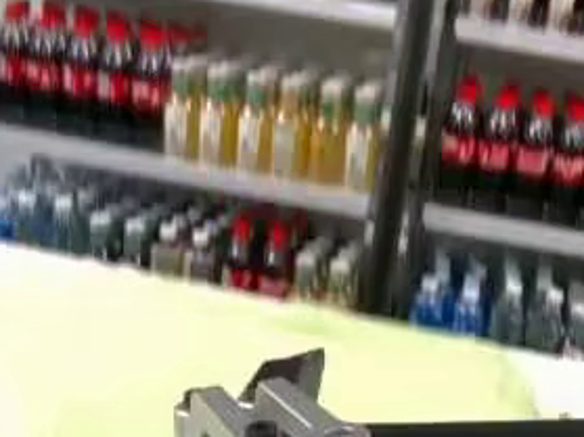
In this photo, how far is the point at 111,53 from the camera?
145.6 centimetres

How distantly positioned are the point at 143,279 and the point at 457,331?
0.82 m

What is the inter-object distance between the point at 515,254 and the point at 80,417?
1191 mm

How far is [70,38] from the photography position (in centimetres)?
148.0

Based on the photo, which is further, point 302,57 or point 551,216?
point 302,57

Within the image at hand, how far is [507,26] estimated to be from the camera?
1212 millimetres

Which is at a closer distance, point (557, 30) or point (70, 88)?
point (557, 30)

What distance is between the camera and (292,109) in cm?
137.3

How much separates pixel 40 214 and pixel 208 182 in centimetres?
37.2

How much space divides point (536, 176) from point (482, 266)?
0.898 feet

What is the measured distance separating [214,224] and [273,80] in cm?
33.9

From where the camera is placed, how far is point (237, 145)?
4.659 feet

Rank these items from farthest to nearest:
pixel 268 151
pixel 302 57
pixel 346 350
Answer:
1. pixel 302 57
2. pixel 268 151
3. pixel 346 350

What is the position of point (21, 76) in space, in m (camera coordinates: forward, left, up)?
(1.504, 0.514, 0.280)

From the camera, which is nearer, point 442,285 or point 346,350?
point 346,350

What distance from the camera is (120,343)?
548 mm

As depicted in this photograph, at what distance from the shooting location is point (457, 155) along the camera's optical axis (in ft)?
4.21

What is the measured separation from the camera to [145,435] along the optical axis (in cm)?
44.0

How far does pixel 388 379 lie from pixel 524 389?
10.6cm

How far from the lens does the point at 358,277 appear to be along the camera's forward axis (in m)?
1.31

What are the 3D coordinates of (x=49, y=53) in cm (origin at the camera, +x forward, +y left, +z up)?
(148.4, 45.9, 32.3)

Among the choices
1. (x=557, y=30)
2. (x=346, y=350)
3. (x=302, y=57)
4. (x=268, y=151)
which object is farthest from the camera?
(x=302, y=57)

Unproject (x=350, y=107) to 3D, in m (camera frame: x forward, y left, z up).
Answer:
(1.372, -0.118, 0.217)
